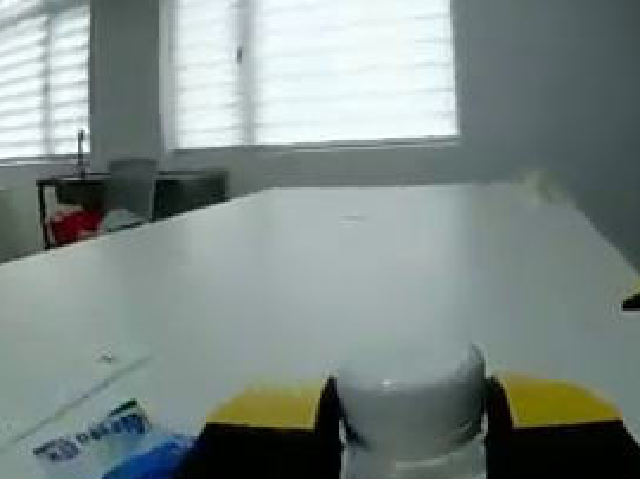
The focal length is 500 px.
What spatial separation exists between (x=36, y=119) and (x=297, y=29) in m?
2.29

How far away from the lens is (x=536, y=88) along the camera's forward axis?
2053 mm

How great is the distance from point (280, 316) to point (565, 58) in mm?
1972

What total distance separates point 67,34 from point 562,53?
324.3cm

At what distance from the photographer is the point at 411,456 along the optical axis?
109mm

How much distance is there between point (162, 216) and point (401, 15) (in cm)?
153.2

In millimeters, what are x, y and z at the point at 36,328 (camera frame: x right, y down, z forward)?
(-397, 138, 613)

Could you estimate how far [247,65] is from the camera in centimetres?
258.3

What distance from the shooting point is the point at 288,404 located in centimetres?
10.4

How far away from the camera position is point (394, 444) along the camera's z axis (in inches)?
4.24

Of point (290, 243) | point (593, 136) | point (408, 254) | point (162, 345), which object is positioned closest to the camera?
point (162, 345)

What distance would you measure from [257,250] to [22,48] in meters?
3.54

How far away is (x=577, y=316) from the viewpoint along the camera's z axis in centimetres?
53.1

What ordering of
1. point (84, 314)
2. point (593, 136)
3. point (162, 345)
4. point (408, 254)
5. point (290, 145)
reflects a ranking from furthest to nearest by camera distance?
point (290, 145) → point (593, 136) → point (408, 254) → point (84, 314) → point (162, 345)

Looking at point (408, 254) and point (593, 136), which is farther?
point (593, 136)

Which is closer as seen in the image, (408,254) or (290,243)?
(408,254)

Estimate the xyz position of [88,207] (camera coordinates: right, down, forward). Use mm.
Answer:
(-1306, -124, 2613)

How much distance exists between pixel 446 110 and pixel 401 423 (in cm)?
230.5

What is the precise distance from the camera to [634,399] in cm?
34.1

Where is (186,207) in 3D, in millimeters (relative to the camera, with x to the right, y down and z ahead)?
(-689, -143, 2517)

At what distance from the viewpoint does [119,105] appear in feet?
9.68

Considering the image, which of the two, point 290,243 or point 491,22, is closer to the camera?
point 290,243

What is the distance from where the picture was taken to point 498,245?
0.90 m
